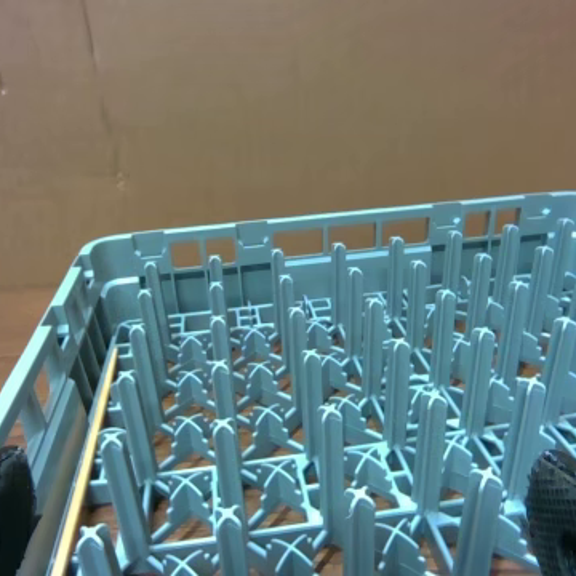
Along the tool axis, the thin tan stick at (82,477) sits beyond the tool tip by 157 mm.
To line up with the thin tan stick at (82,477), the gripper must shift left.
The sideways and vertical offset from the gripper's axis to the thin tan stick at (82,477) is 116 mm to the left and 158 mm down.
